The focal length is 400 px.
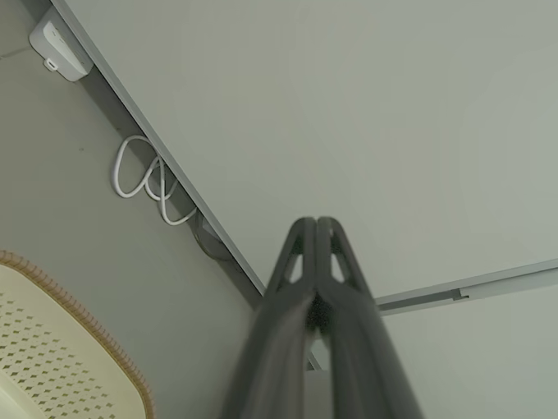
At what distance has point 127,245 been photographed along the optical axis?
28.23 inches

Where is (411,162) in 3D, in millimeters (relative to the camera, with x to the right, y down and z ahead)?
(229, -83, 677)

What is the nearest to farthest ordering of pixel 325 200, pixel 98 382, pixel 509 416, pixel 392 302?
1. pixel 98 382
2. pixel 325 200
3. pixel 392 302
4. pixel 509 416

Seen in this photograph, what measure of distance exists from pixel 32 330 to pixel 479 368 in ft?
3.230

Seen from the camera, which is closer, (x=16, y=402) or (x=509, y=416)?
(x=16, y=402)

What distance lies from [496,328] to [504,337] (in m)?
0.041

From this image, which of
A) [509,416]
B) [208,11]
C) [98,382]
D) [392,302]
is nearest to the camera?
[98,382]

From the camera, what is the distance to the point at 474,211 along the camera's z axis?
0.713 metres

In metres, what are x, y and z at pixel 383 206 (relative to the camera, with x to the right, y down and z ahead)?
(0.197, -0.006, 0.743)

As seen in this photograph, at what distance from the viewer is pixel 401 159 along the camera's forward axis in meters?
0.679

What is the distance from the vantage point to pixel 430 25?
54.5 centimetres

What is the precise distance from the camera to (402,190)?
28.17 inches

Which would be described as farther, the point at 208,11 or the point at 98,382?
the point at 208,11

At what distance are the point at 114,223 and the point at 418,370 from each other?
0.829 metres

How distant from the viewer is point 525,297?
32.22 inches

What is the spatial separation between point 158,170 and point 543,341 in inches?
37.53

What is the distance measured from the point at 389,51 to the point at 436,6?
87 millimetres

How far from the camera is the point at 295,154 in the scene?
711 millimetres

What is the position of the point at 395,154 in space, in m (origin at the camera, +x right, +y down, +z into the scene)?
(0.201, -0.095, 0.675)

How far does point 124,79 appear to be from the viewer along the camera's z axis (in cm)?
68.3

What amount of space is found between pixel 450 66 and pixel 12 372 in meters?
0.684

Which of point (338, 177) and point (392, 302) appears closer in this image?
point (338, 177)

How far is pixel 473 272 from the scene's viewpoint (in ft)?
2.633
